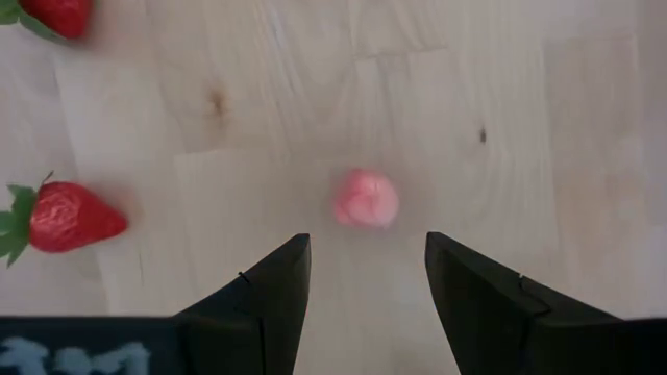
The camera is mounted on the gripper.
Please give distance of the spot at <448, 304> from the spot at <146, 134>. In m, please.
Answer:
0.154 m
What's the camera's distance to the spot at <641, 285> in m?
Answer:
0.181 m
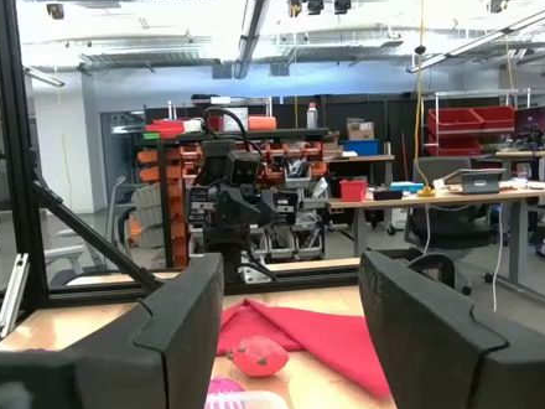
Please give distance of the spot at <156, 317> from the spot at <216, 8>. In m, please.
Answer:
4.693 m
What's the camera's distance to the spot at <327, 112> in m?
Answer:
4.696 m
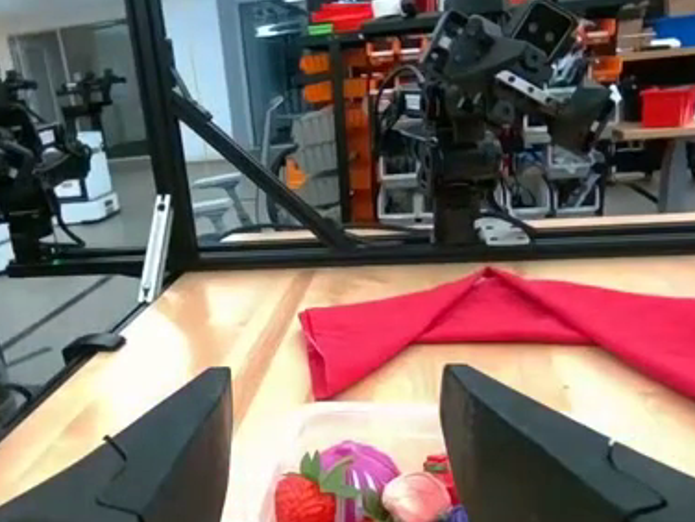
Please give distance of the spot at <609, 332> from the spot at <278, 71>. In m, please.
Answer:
4.784 m
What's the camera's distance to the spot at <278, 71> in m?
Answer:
4.939 m
